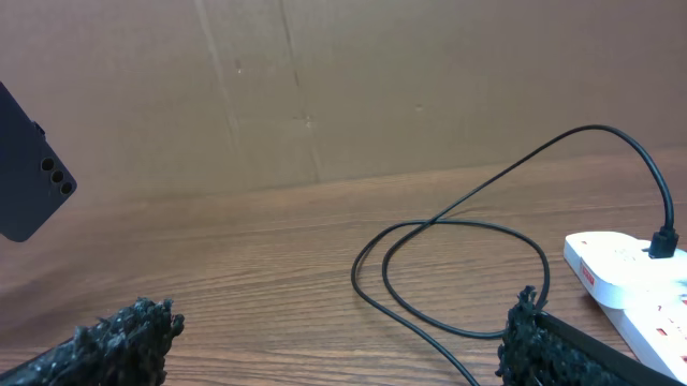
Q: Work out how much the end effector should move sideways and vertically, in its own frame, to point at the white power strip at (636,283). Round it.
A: right: 0.21 meters and down: 0.09 meters
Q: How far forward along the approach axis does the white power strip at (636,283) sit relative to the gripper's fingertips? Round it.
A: approx. 0.13 meters
